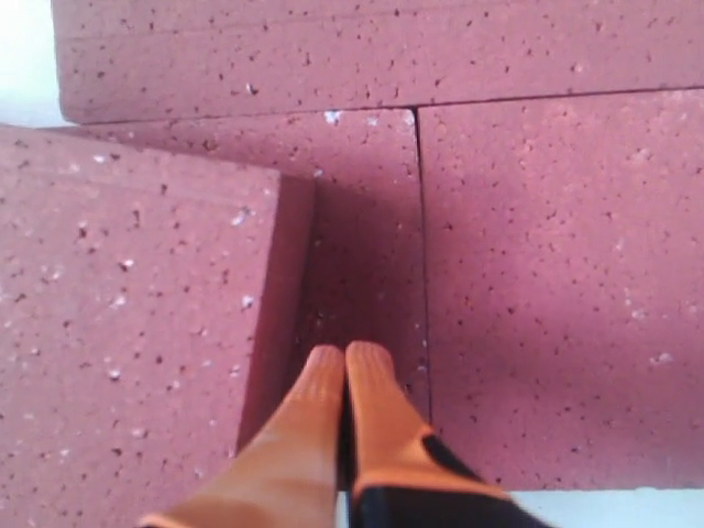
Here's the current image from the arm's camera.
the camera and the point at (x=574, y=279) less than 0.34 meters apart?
yes
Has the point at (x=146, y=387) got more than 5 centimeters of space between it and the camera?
yes
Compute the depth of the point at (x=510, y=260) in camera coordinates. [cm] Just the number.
16.2
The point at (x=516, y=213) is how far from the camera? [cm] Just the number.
16.1
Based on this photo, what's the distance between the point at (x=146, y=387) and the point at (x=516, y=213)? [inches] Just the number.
4.3
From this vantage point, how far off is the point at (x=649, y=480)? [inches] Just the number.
6.4
